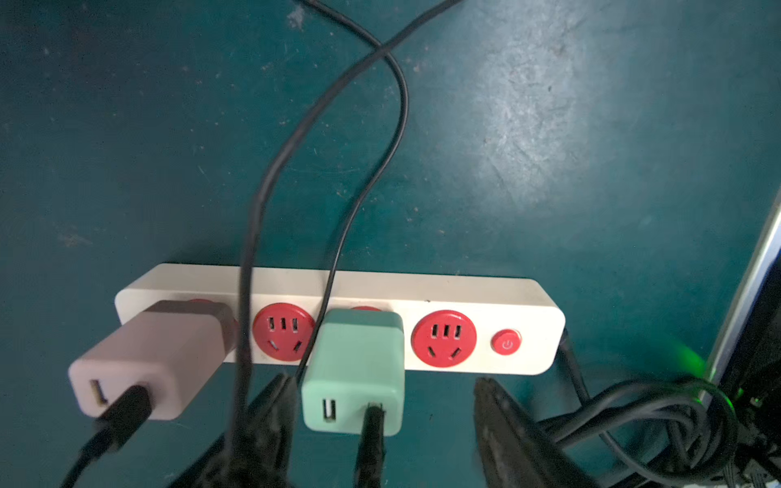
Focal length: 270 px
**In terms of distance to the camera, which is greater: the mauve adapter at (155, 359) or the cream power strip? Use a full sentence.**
In terms of distance to the camera, between the mauve adapter at (155, 359) and the cream power strip the larger belongs to the cream power strip.

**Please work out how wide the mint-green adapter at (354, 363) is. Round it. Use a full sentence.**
To grasp the mint-green adapter at (354, 363), the gripper must open about 4 cm.

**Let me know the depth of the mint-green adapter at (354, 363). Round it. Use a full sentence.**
The z-distance from the camera to the mint-green adapter at (354, 363) is 11 cm.

